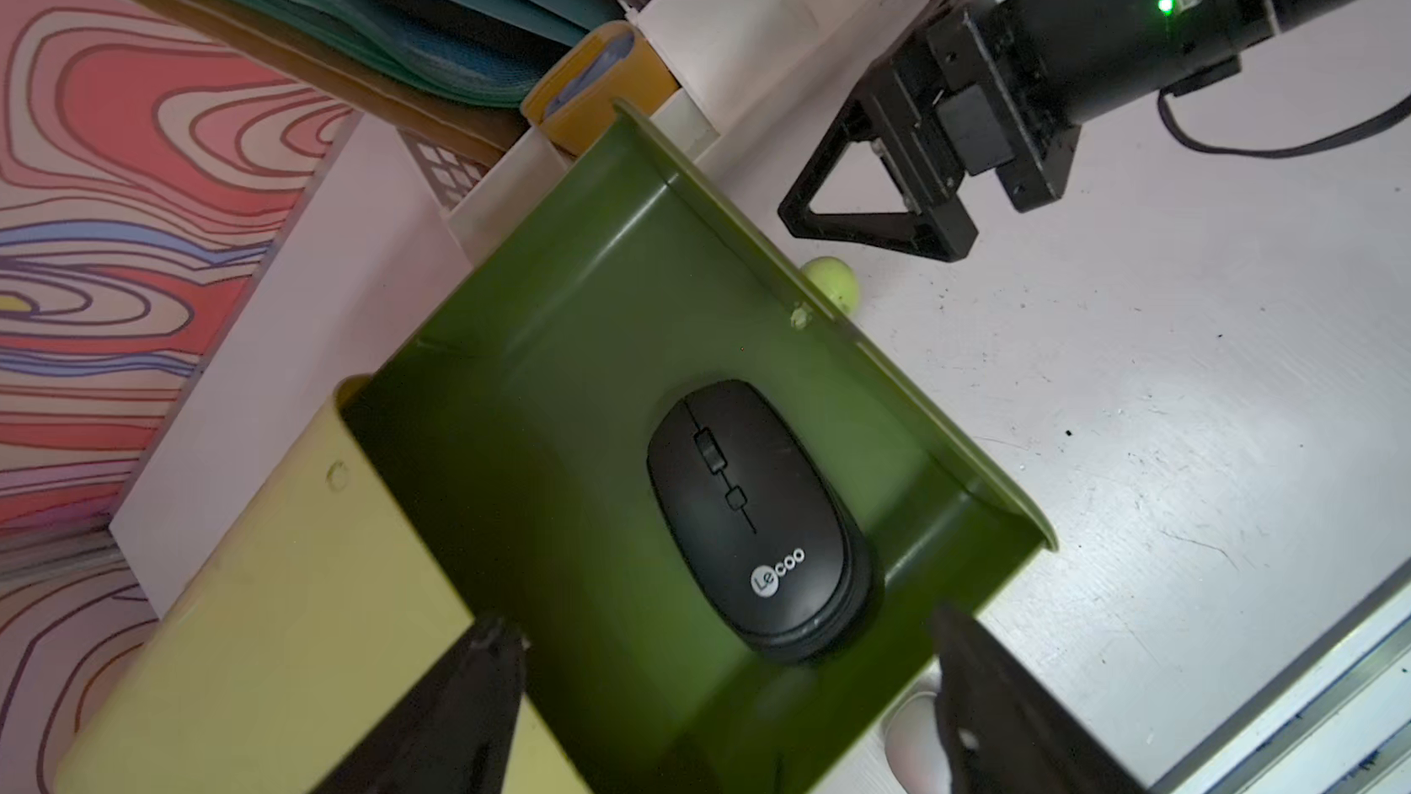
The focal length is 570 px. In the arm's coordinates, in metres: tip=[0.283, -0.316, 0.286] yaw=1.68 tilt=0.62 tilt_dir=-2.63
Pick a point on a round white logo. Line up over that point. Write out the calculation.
Round white logo: at (764, 578)
Where the gripper would land: (799, 516)
Error right in the picture ≈ -0.011 m
Error up in the picture ≈ -0.019 m
Picture right, in the arm's axes = (cos(yaw), sin(yaw)) = (cos(1.68), sin(1.68)) = (-0.109, 0.994)
Picture up, in the arm's axes = (-sin(yaw), cos(yaw)) = (-0.994, -0.109)
Move = error right × picture right + error up × picture up = -0.011 × (-0.109, 0.994) + (-0.019) × (-0.994, -0.109) = (0.020, -0.009) m
Target = tip + move = (0.283, -0.316) + (0.020, -0.009) = (0.303, -0.325) m
Length of the move = √(0.020² + (-0.009)²) = 0.022 m
Lined up already (within 0.02 m)? 0.022 ≥ 0.02, so no
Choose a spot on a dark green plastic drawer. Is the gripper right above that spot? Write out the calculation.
Dark green plastic drawer: at (635, 297)
Where the gripper would land: (799, 516)
Error right in the picture ≈ -0.074 m
Error up in the picture ≈ 0.078 m
Picture right, in the arm's axes = (cos(yaw), sin(yaw)) = (cos(1.68), sin(1.68)) = (-0.109, 0.994)
Picture up, in the arm's axes = (-sin(yaw), cos(yaw)) = (-0.994, -0.109)
Move = error right × picture right + error up × picture up = -0.074 × (-0.109, 0.994) + 0.078 × (-0.994, -0.109) = (-0.069, -0.082) m
Target = tip + move = (0.283, -0.316) + (-0.069, -0.082) = (0.214, -0.398) m
Length of the move = √((-0.069)² + (-0.082)²) = 0.107 m
Lined up (within 0.02 m)? 0.107 ≥ 0.02, so no
